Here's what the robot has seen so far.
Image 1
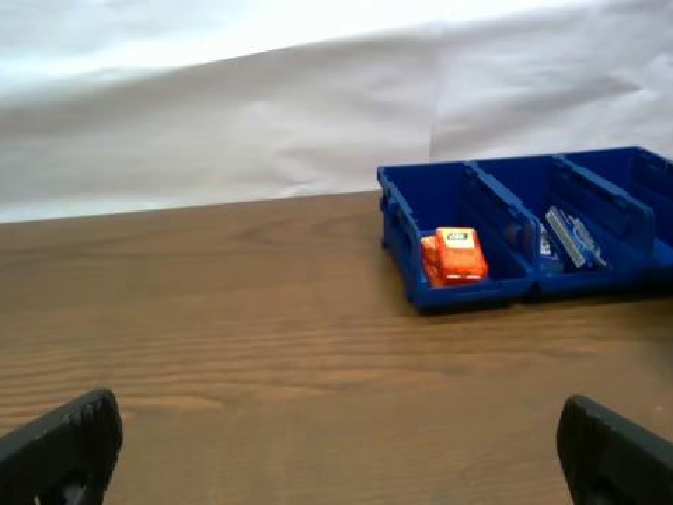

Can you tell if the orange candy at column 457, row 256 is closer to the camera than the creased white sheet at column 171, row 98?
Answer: Yes
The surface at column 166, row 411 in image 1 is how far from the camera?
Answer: 31.5 centimetres
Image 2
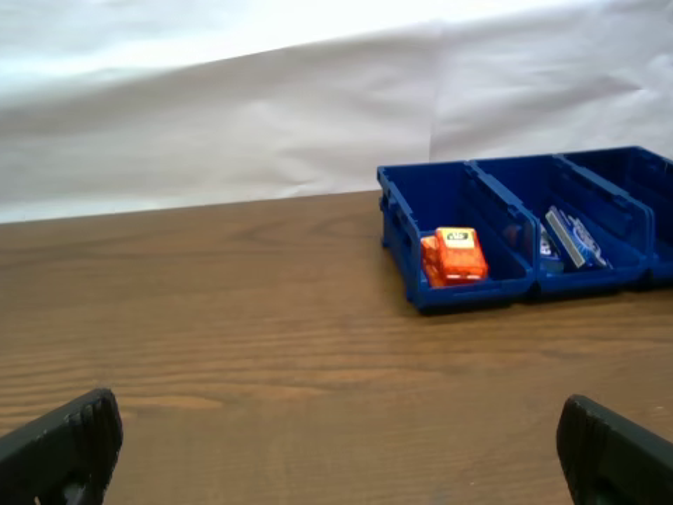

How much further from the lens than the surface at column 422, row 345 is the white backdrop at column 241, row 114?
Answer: 19.4 centimetres
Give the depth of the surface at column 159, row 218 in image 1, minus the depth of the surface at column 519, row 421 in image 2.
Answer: 28.7 centimetres
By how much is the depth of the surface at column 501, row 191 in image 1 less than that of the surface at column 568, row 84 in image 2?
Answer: 17.6 centimetres
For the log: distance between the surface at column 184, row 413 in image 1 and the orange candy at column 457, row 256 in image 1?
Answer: 24.8 centimetres
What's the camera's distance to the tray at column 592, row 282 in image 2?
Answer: 38.9 centimetres
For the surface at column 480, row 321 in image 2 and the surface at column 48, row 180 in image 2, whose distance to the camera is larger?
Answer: The surface at column 48, row 180 in image 2
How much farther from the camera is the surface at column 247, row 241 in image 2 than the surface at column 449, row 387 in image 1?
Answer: 19.8 centimetres
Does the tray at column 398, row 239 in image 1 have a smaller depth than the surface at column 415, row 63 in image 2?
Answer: Yes
